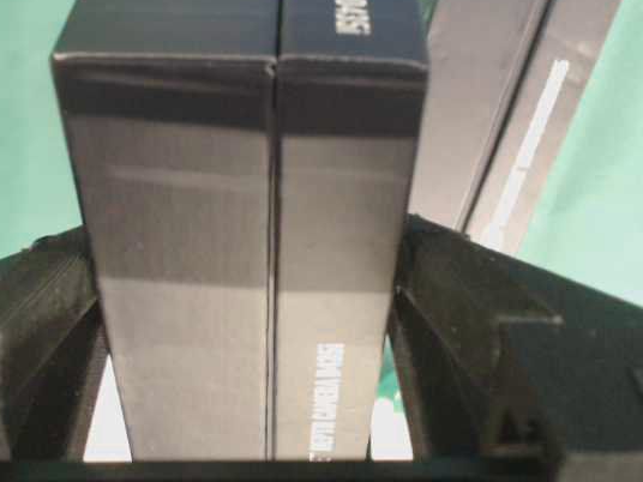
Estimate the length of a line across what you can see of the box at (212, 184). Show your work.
True span ≈ 4.5 cm
Edges: (76, 184), (410, 184)
Span in pixels = 410 - 76 = 334 px
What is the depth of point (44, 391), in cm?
12.3
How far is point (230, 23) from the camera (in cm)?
9.8
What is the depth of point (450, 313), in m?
0.116
